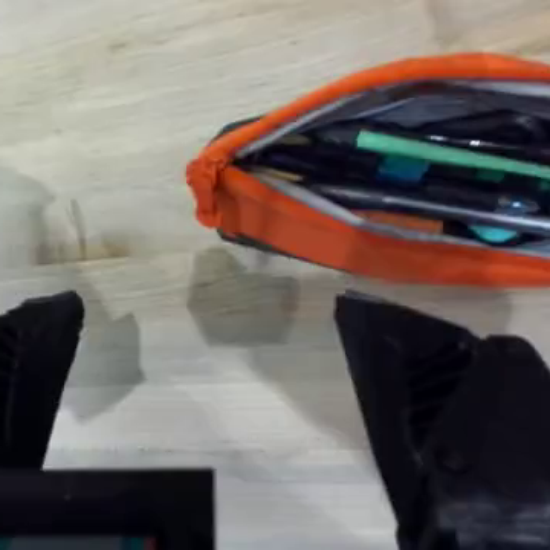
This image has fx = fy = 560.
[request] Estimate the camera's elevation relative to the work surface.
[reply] 0.361 m
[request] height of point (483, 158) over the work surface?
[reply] 0.047 m
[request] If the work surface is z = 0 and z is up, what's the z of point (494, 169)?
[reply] 0.048 m
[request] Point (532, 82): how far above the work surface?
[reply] 0.084 m
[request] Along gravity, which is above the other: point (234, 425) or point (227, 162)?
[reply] point (227, 162)
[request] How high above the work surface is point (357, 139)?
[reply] 0.040 m
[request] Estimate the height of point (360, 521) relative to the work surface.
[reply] 0.000 m
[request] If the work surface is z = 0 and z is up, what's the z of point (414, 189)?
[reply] 0.048 m
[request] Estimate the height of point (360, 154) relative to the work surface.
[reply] 0.042 m
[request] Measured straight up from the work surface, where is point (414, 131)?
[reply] 0.037 m
